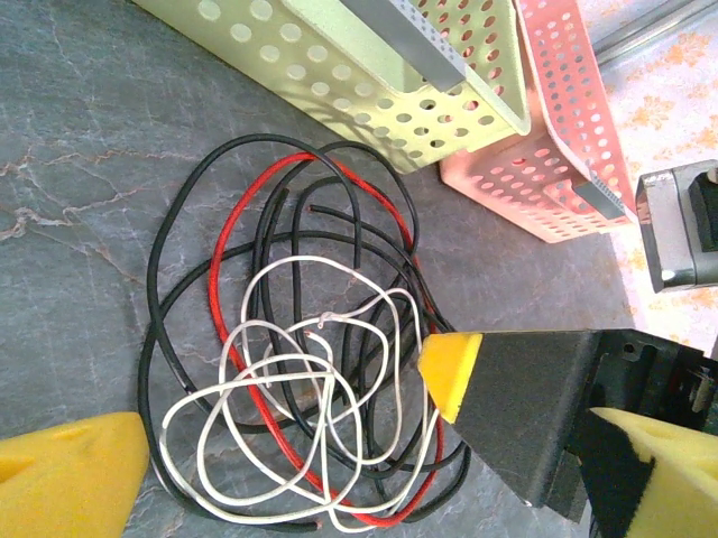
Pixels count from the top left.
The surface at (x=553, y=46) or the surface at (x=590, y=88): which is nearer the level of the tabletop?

the surface at (x=553, y=46)

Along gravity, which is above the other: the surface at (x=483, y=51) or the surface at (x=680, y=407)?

the surface at (x=680, y=407)

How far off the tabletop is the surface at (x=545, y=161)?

6.9 cm

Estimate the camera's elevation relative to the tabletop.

15.2 cm

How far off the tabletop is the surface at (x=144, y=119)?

0.0 cm

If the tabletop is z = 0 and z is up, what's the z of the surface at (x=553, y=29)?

5.6 cm

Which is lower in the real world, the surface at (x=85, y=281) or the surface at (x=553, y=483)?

the surface at (x=85, y=281)

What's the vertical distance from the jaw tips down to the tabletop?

8.1 cm

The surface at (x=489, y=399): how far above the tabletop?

7.4 cm

